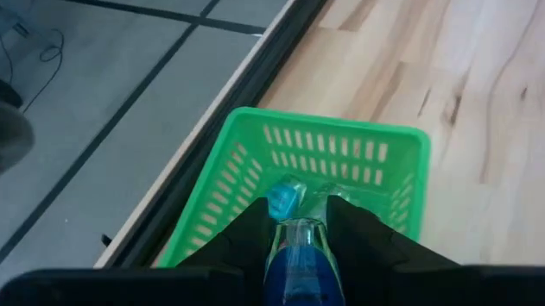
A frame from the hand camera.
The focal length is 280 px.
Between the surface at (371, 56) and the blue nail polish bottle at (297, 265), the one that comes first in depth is the blue nail polish bottle at (297, 265).
